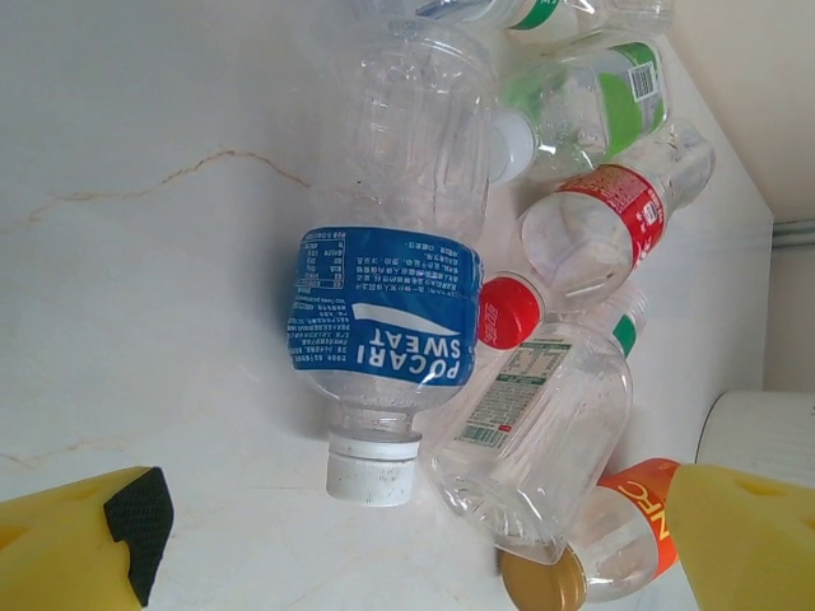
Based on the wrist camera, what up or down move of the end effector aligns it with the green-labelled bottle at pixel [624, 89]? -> up by 2.4 inches
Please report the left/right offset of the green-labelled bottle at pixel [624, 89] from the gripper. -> right by 4.2 inches
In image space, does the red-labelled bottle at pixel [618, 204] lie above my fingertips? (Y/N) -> Y
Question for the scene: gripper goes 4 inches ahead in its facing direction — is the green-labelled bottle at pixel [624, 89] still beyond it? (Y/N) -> Y
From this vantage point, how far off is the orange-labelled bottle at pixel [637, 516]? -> 10.9 inches
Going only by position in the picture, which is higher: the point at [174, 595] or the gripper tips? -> the gripper tips
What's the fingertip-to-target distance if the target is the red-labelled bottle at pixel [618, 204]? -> 8.0 inches
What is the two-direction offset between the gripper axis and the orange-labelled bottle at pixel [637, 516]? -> right by 4.9 inches, down by 6.0 inches
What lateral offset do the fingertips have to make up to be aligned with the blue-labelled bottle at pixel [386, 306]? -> left by 0.3 inches
